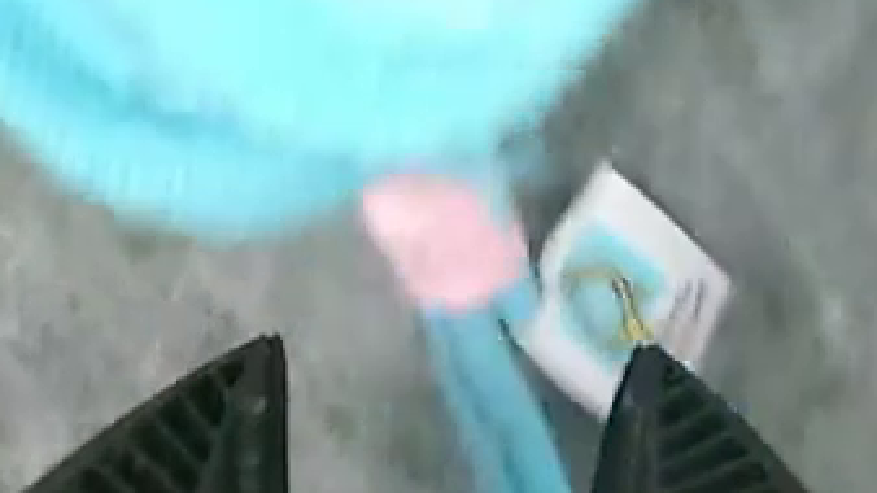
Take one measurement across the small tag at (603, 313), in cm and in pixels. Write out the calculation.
Physical span ≈ 2.8 cm
Opposite edges: (548, 375), (681, 229)
Span in the image = √((681 - 548)² + (375 - 229)²) = 197 px
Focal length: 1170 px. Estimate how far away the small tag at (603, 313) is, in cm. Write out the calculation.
Distance = focal length · physical span / span in the image = 1170 · 2.8 / 197 = 16.6 cm
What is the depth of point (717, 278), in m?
0.164
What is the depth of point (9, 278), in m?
0.156
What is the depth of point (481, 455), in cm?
16.0
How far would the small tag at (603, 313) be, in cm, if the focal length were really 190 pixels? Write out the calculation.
Distance = focal length · physical span / span in the image = 190 · 2.8 / 197 = 2.7 cm
